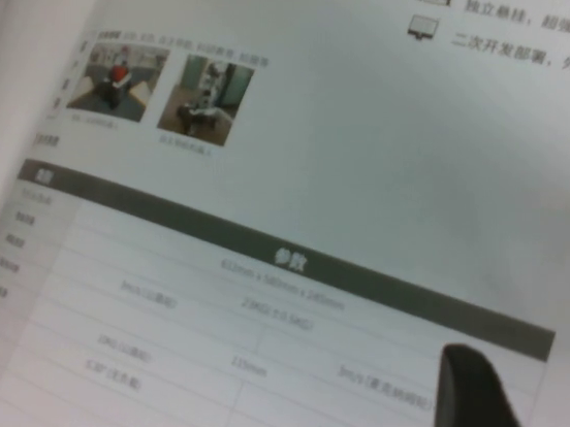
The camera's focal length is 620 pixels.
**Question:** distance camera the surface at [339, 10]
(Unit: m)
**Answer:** About 0.179 metres.

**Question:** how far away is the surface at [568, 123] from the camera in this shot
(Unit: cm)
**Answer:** It's roughly 15.4 centimetres from the lens.

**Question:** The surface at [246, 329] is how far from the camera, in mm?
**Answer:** Approximately 159 millimetres.

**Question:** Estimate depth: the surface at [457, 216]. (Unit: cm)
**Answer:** It's about 15.4 centimetres away.

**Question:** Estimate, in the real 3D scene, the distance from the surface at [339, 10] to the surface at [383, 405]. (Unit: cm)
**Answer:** About 10.8 centimetres apart.

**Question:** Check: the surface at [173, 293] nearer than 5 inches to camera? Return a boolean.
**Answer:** False

